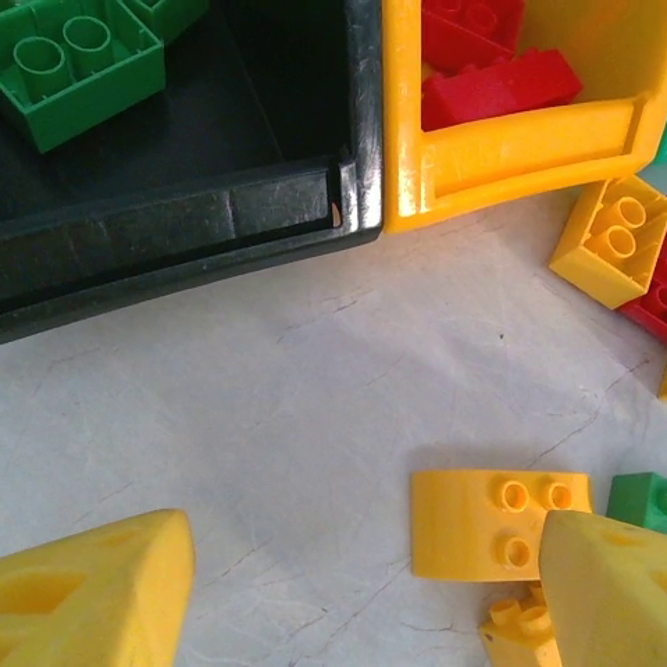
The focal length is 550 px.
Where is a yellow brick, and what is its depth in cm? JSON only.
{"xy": [477, 520], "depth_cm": 16.1}
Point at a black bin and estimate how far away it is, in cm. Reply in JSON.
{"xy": [261, 91], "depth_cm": 19.5}
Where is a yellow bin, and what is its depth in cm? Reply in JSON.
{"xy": [626, 47], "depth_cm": 19.6}
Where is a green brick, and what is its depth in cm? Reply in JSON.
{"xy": [63, 63], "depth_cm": 15.7}
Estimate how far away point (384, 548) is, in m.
0.169
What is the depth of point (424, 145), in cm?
15.8
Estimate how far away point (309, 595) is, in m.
0.159
